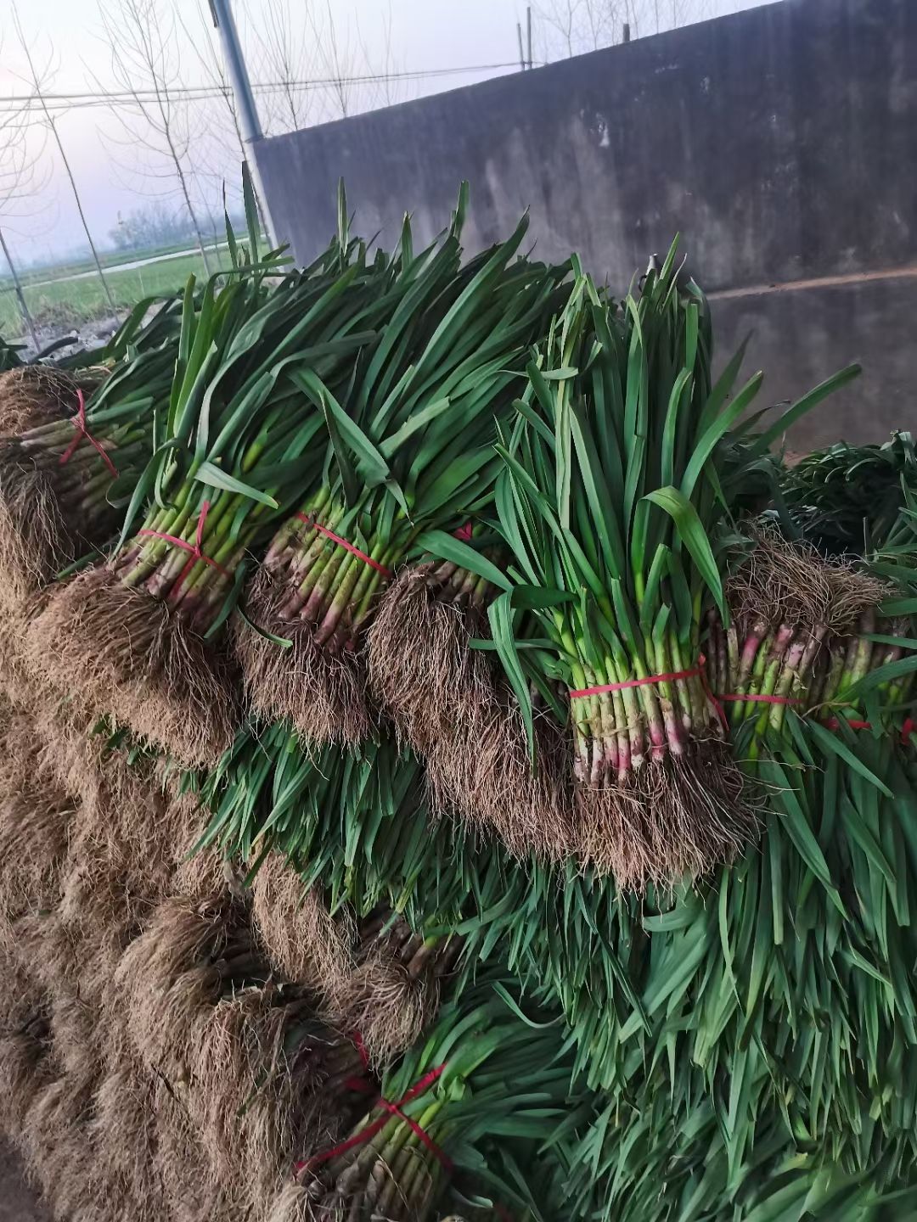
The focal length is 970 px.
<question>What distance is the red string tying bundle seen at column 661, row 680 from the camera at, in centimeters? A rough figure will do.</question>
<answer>82 cm.</answer>
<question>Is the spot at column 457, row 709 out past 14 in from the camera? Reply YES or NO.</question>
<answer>YES.</answer>
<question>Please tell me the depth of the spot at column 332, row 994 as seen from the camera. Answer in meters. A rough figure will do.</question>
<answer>1.10 m.</answer>
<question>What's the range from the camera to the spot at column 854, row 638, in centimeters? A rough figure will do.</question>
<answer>84 cm.</answer>
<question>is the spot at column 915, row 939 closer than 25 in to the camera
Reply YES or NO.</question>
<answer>NO.</answer>
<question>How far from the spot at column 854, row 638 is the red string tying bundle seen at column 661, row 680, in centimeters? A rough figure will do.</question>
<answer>17 cm.</answer>
